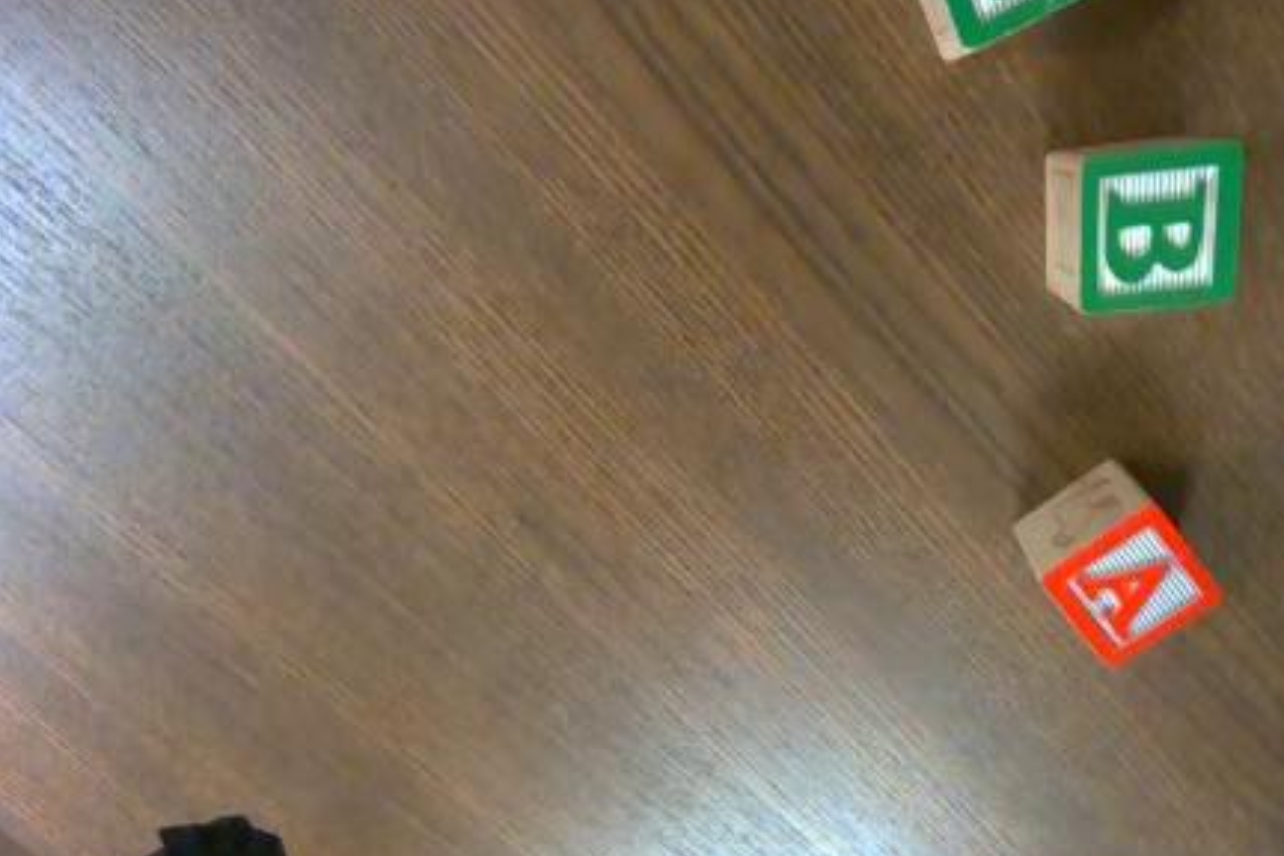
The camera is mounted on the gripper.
Operator: Could you tell me the width of the green cube at (x=1145, y=197) (m)?
Robot: 0.036 metres
